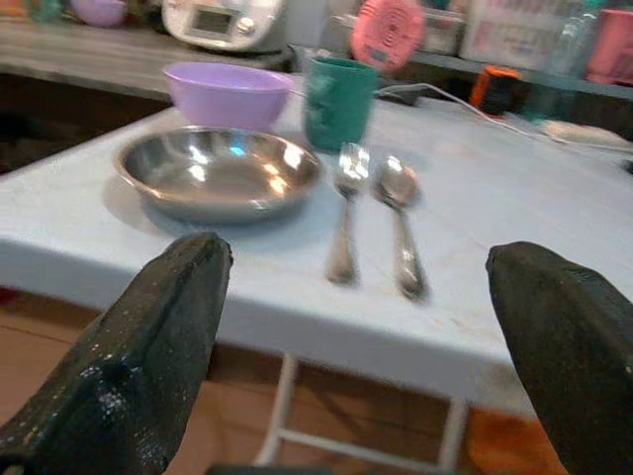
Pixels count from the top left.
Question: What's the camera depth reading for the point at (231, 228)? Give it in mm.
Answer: approximately 287 mm

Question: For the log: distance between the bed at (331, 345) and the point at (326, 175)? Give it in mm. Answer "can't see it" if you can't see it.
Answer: can't see it

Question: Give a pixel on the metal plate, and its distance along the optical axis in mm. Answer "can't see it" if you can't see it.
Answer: (220, 169), 358 mm

